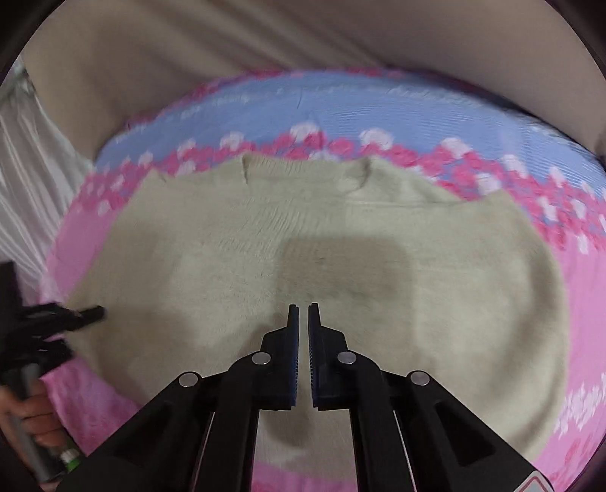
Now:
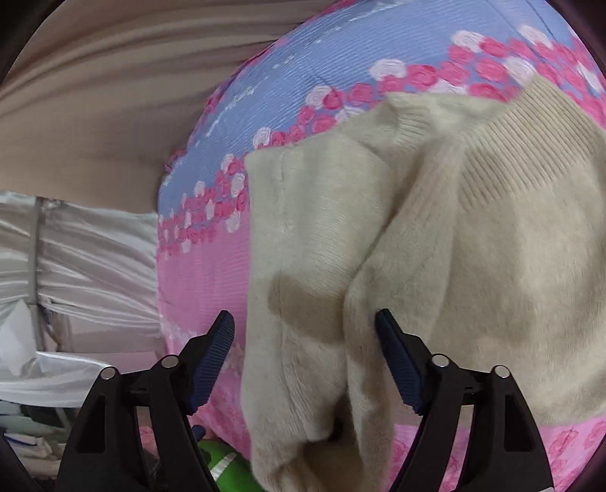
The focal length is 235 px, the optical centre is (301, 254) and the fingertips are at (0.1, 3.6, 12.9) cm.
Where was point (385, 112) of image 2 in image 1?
[356, 169]
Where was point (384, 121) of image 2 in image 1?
[352, 175]
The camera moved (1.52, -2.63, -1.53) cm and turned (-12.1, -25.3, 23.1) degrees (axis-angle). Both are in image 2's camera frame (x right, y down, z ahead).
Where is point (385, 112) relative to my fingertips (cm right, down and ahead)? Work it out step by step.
Match in image 1: (356, 169)
Lens distortion: too large to triangulate
Estimated depth ~ 14.6 cm
Right of the camera ~ 6.4 cm
Down from the camera ~ -10.8 cm
From the fingertips = (right, down, depth) - fingertips = (6.4, -10.8, 14.6) - (0.1, 3.6, 12.9) = (6.3, -14.4, 1.7) cm
Between the fingers? no
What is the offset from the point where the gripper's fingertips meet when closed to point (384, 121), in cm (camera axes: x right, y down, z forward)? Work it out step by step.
Match in image 1: (352, 175)
Lens distortion: too large to triangulate
Estimated depth ~ 14.9 cm
Right of the camera ~ 6.4 cm
Down from the camera ~ -10.2 cm
From the fingertips = (right, down, depth) - fingertips = (6.4, -10.2, 14.9) - (0.1, 3.6, 12.9) = (6.3, -13.8, 2.0) cm
Between the fingers? no
